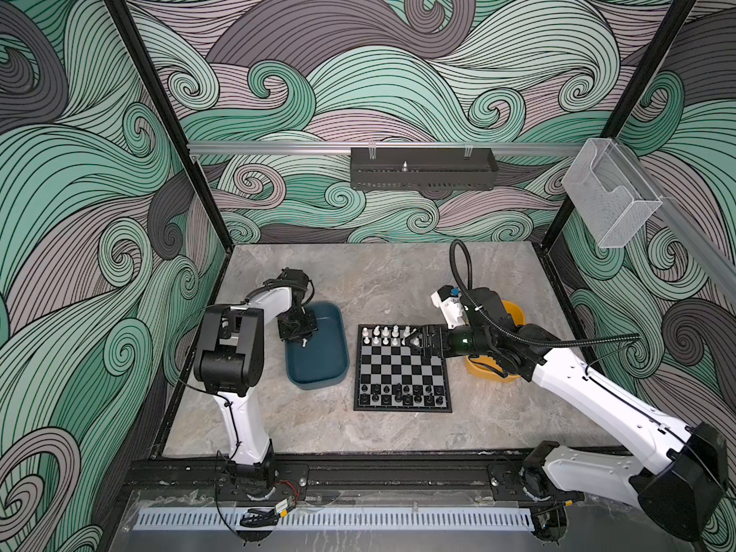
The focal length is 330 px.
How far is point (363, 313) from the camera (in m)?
1.054
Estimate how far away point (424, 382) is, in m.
0.881
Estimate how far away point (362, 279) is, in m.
1.144
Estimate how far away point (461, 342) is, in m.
0.649
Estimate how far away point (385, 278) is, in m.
1.152
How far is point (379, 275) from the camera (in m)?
1.165
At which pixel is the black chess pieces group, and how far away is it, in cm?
(403, 394), 86.1 cm
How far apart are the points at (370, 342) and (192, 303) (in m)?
0.573
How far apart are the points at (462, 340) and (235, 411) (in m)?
0.427
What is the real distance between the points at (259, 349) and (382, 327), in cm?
46.6
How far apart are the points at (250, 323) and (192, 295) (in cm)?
63.0
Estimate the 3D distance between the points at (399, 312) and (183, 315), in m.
0.651
